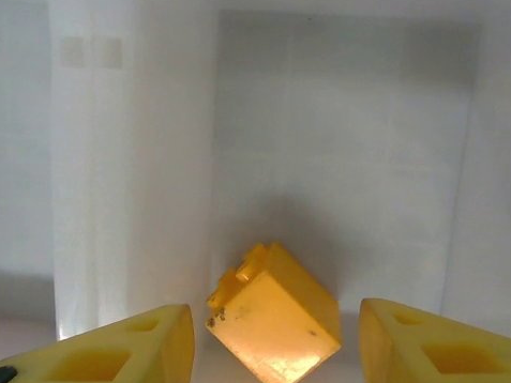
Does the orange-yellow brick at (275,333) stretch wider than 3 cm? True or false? true
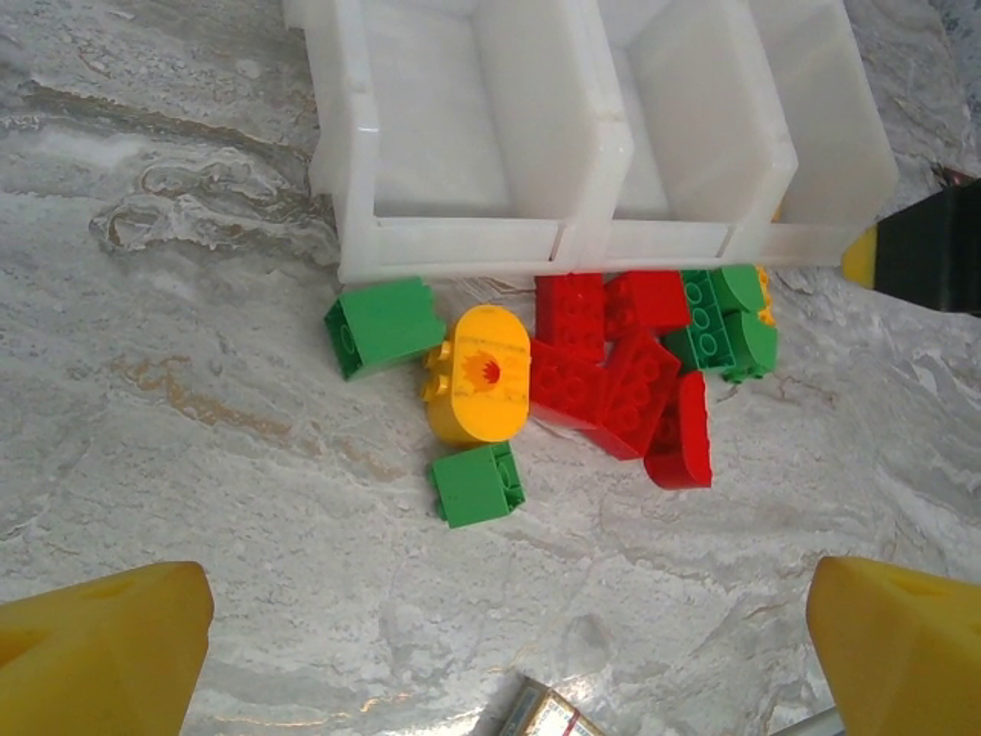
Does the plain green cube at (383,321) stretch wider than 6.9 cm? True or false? false
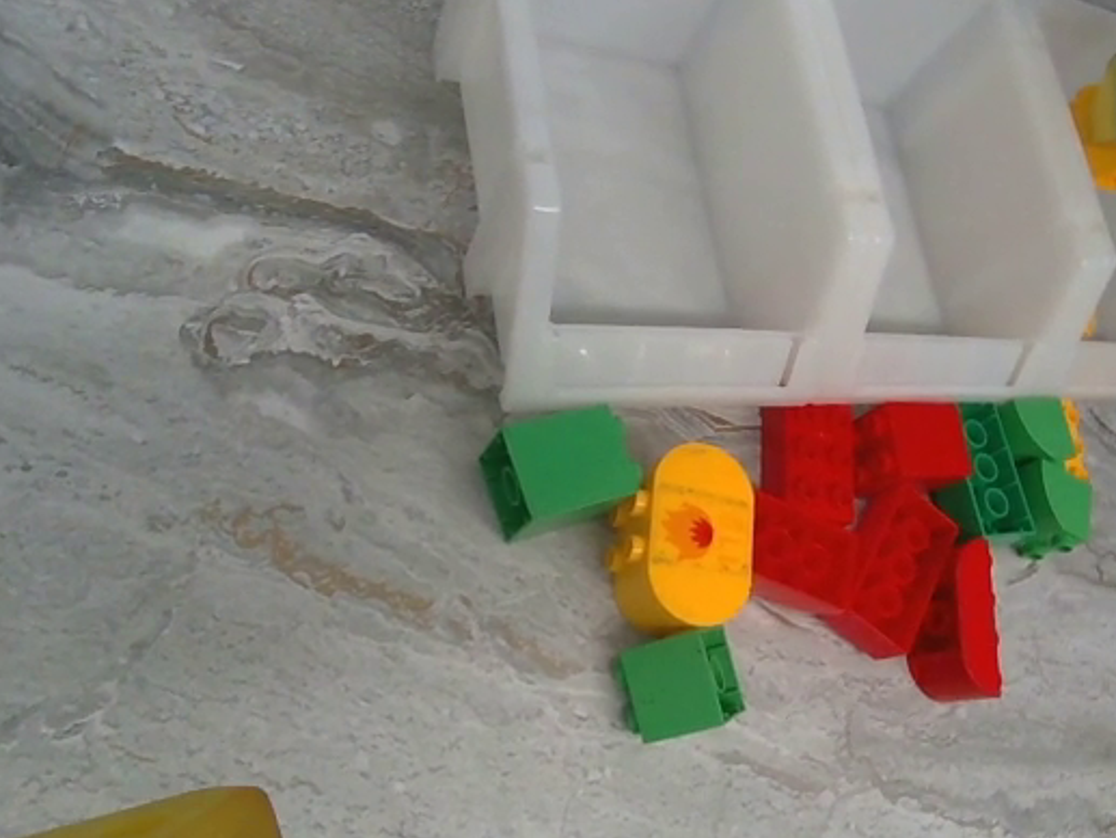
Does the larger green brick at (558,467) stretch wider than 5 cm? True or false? false
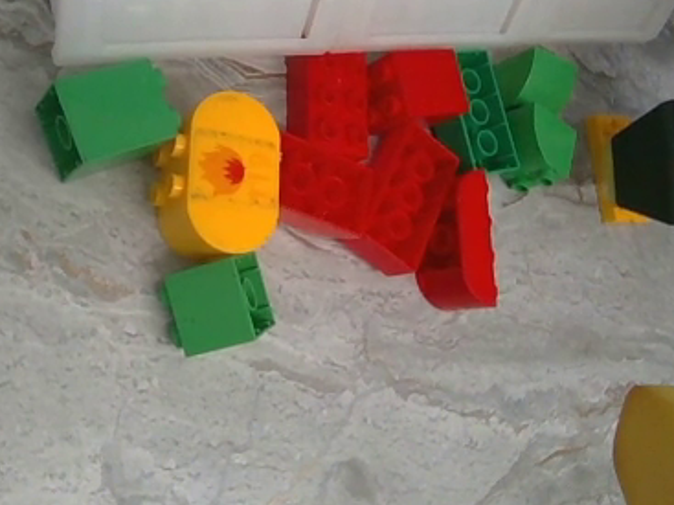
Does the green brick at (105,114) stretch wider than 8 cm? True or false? false
